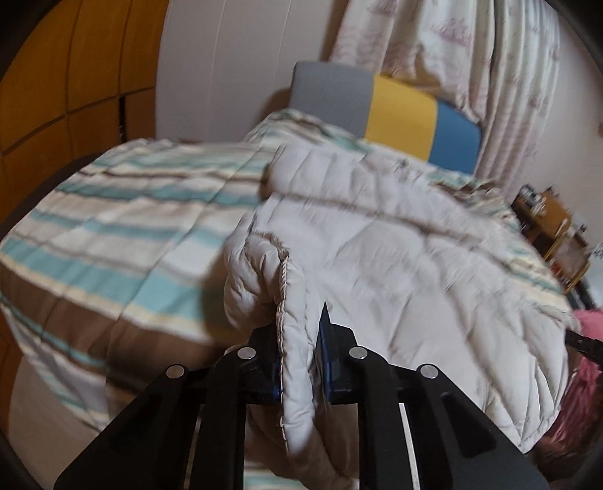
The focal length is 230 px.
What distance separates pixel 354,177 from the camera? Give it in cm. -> About 39.4 centimeters from the camera.
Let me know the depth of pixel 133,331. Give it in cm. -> I'd say 16.1 centimeters.
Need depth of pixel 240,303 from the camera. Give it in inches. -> Estimated at 5.3 inches.
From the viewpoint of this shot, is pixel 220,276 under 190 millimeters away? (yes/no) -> No.
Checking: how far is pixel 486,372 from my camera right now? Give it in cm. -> It's 15.7 centimeters away.
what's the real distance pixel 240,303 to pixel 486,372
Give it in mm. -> It's about 242 millimeters.
